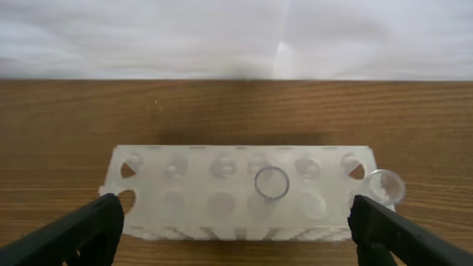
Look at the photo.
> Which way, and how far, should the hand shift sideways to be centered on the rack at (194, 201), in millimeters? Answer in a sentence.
The side-to-side move that centers the gripper on the rack at (194, 201) is 30 mm left.
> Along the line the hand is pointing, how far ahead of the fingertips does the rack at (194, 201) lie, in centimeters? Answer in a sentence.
The fingertips would draw even with the rack at (194, 201) after a forward move of 3.8 cm.
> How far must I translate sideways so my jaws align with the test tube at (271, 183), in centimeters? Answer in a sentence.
In the left-right direction, the test tube at (271, 183) is displaced from the claw by 1.9 cm right.
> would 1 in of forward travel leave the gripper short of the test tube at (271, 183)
yes
